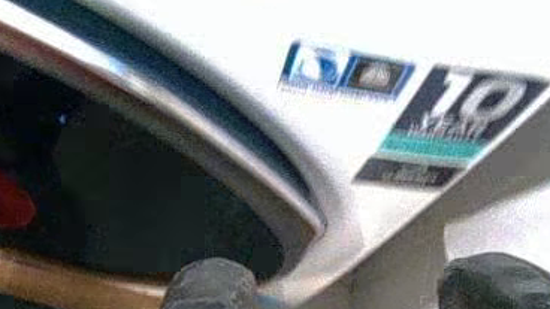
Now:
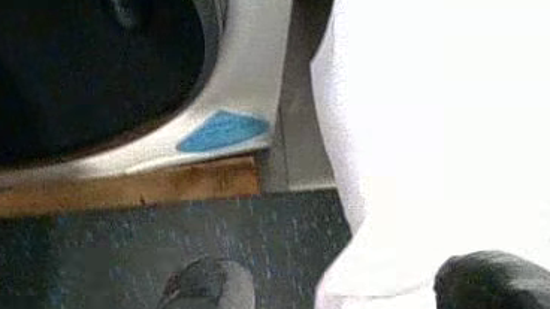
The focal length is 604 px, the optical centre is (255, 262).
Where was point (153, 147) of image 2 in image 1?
hidden
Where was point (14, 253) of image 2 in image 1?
out of view
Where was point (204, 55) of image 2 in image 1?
[266, 277]
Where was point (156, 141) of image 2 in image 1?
hidden
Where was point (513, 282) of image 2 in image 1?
on the gripper
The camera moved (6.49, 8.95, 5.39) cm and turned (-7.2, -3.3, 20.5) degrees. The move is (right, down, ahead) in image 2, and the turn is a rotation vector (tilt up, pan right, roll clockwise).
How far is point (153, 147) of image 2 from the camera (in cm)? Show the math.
Same point in image 1: hidden, so can't triangulate
Depth by eye ≈ 64.4 cm
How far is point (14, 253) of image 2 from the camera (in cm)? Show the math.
Same point in image 1: out of view, so can't triangulate
Depth by eye ≈ 66.4 cm
